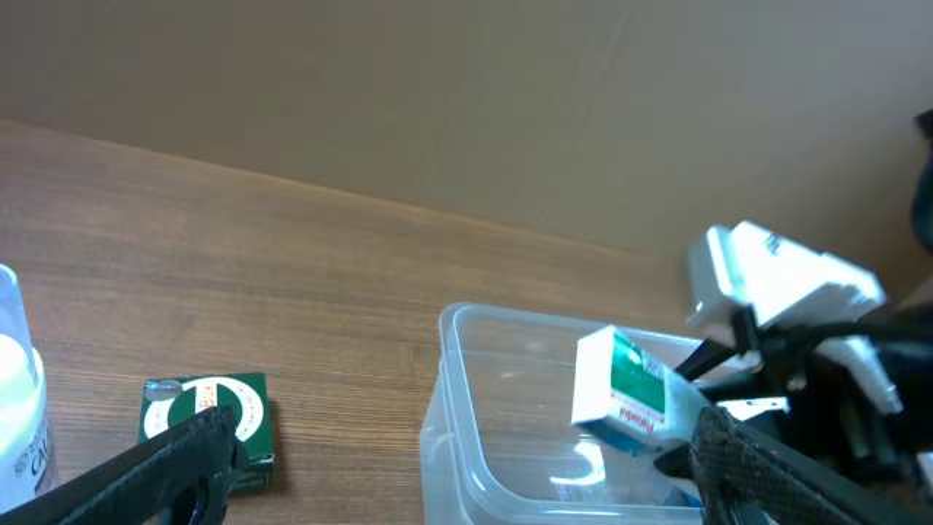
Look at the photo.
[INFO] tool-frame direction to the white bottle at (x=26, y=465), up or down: down
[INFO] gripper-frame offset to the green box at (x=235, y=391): 131 mm left, 110 mm down, 136 mm forward
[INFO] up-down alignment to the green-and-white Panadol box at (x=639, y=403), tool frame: 87 mm down
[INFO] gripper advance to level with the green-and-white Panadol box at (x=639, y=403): 103 mm
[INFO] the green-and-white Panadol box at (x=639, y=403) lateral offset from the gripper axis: 82 mm right
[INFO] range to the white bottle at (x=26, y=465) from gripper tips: 159 mm
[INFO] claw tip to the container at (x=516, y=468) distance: 239 mm
